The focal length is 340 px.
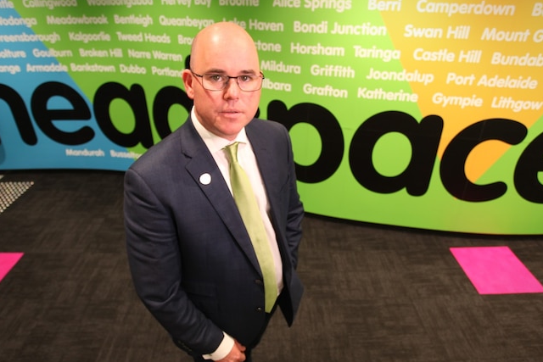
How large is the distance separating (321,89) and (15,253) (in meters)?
2.93

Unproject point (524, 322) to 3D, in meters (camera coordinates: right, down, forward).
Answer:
(1.72, 0.97, 2.29)

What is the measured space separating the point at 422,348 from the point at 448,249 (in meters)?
1.13

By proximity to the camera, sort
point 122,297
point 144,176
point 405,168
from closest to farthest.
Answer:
1. point 144,176
2. point 122,297
3. point 405,168

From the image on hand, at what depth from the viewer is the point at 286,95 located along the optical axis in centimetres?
290

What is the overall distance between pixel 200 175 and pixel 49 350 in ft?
6.40

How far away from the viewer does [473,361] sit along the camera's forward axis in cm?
204

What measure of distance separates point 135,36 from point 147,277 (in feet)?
9.47

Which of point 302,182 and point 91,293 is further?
point 302,182

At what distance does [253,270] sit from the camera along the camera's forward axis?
45.5 inches

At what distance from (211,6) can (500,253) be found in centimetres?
315

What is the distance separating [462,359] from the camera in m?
2.05

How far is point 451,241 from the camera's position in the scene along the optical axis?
307 centimetres

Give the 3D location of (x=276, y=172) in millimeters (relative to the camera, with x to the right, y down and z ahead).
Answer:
(17, -30, 1259)

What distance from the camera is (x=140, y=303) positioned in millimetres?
2426

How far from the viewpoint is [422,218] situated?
10.1 feet

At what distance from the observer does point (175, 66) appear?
10.6ft

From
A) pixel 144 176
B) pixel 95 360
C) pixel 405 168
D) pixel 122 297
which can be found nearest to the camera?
pixel 144 176

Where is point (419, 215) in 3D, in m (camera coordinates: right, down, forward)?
(1.34, 0.32, 3.09)

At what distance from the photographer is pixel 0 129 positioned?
12.9 ft

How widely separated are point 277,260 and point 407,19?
199 centimetres

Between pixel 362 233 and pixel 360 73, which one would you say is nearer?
pixel 360 73

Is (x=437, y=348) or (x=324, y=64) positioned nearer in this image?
(x=437, y=348)
